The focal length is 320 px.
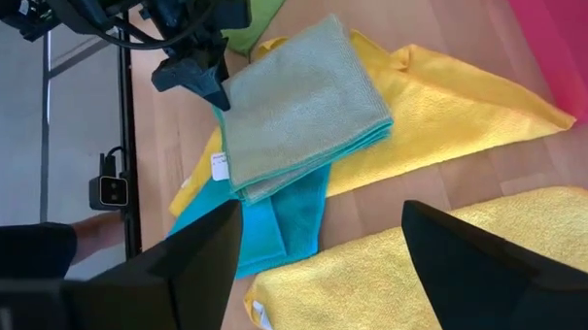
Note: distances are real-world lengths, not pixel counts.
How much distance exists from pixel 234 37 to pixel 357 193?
0.295 metres

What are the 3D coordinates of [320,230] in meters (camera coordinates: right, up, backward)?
(0.030, -0.076, -0.372)

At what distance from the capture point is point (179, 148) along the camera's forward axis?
1.567 ft

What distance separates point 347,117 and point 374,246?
143 mm

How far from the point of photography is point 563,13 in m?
0.314

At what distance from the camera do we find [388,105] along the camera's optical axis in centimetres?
36.0

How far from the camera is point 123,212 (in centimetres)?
48.3

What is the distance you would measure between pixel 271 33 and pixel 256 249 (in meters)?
0.297

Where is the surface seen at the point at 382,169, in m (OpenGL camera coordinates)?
(0.096, -0.005, -0.349)

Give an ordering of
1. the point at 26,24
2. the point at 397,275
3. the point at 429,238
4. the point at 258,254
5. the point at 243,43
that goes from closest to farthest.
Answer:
the point at 429,238, the point at 397,275, the point at 258,254, the point at 243,43, the point at 26,24

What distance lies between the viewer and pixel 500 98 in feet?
1.033

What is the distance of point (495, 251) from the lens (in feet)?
0.233

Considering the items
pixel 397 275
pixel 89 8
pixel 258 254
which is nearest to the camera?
pixel 89 8

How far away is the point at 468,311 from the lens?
7.5 cm

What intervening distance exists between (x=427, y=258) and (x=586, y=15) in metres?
0.365

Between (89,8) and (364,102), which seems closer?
(89,8)

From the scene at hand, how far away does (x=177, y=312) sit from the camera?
67mm

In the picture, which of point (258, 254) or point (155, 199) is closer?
point (258, 254)

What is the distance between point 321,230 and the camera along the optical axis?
0.371m

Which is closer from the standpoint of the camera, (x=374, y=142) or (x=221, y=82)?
(x=374, y=142)

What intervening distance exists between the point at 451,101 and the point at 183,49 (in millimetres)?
293

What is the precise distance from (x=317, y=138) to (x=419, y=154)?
0.370ft

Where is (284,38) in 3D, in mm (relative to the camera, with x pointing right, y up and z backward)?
(-13, 174, -436)
